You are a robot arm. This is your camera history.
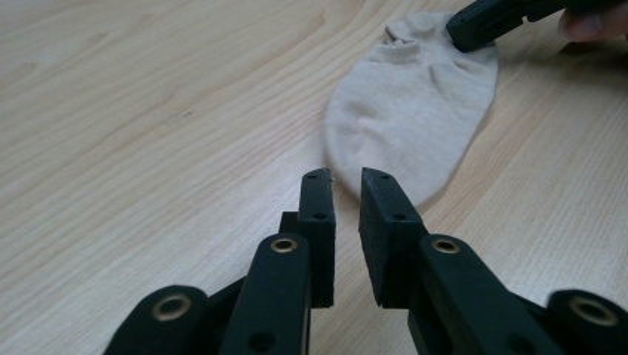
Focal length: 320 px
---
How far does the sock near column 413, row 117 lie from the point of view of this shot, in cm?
18.7 centimetres
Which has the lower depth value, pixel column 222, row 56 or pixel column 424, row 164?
pixel column 424, row 164
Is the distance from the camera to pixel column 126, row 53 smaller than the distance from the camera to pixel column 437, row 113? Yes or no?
no
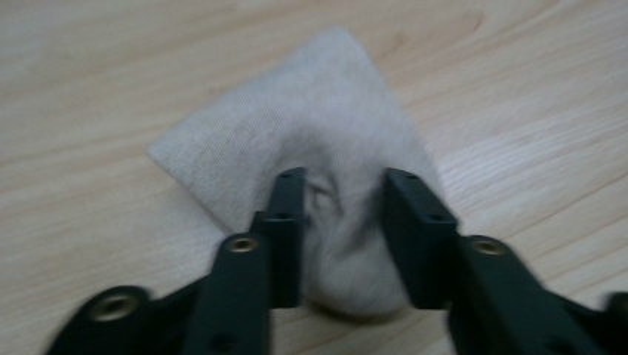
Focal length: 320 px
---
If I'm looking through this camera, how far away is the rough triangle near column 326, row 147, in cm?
8.6 centimetres
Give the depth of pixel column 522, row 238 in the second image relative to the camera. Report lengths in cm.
10.9 centimetres
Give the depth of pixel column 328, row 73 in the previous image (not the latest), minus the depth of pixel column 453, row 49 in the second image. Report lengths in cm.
6.2 centimetres
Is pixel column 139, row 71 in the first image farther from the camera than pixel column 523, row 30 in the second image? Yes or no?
yes
